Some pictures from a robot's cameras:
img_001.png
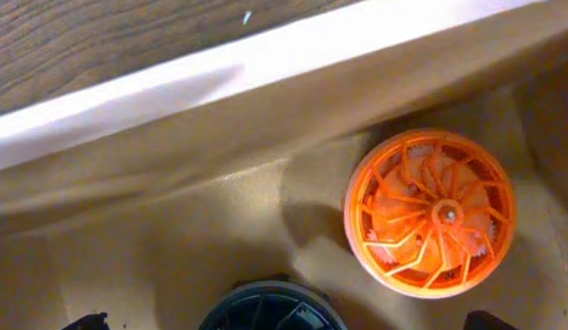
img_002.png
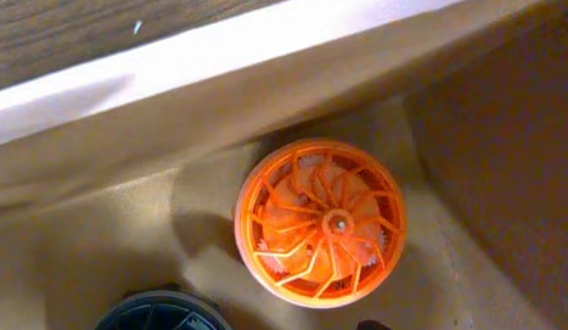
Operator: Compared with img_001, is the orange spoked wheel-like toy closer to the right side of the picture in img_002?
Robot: no
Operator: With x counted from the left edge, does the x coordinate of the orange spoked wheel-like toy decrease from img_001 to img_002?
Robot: yes
